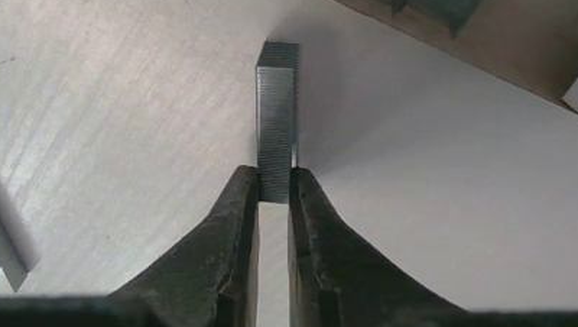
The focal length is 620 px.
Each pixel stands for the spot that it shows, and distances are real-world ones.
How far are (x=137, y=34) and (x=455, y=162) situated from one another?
0.08m

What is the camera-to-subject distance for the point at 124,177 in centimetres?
16.2

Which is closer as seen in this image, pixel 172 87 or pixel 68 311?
pixel 68 311

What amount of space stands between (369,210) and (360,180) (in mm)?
10

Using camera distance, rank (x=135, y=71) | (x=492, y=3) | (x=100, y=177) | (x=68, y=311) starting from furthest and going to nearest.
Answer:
(x=100, y=177)
(x=135, y=71)
(x=492, y=3)
(x=68, y=311)

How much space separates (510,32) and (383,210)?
0.185ft

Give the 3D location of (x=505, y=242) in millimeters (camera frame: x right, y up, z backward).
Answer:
(55, -20, -162)

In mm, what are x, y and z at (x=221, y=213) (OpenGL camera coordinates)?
(-12, -9, -111)

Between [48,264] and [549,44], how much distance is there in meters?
0.15

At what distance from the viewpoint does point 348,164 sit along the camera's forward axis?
0.499 feet

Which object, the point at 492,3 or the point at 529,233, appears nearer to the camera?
the point at 492,3

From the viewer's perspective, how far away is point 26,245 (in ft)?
0.59

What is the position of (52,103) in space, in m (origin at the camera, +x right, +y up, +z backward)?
(-0.058, 0.015, -0.150)

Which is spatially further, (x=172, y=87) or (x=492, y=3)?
(x=172, y=87)

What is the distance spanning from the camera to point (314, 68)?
13.7cm

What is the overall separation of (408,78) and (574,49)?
34 mm

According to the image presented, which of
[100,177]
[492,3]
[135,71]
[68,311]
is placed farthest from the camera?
[100,177]

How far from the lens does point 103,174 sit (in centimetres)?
16.1

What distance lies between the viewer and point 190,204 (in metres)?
0.17

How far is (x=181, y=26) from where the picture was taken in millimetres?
134

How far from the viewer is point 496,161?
148 mm

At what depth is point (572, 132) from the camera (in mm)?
141

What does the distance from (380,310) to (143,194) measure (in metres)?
0.10
